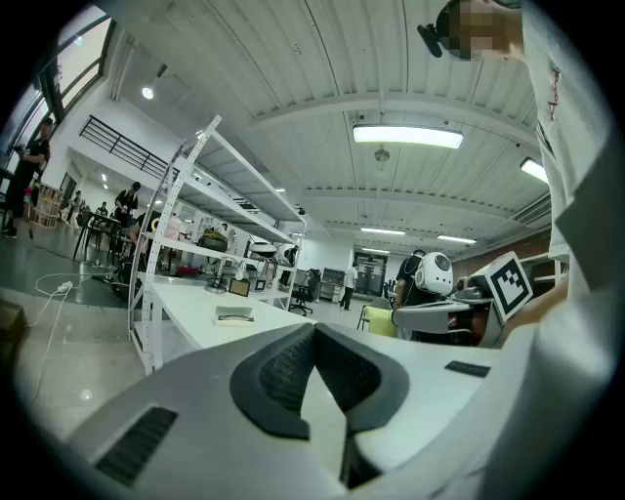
The camera depth at the case @ column 234, row 315 is 0.54 m.
The distance of the white shelving rack @ column 211, row 211 from the case @ column 234, row 315 is about 1.34 m.
The z-distance from the camera to pixel column 343, row 268 is 4.62 m.
The offset in depth of pixel column 375, row 182 relative to the white shelving rack @ column 211, row 211 is 1.14 m.
Pixel column 304, row 252 lies at roughly 5.04 m from the camera.
Pixel column 290, row 143 is at a depth of 2.03 m.
The camera sees pixel column 254, row 125 at a depth of 1.52 m.
A string stretched from pixel column 375, row 182 to pixel column 290, row 143 would measure 1.68 m.
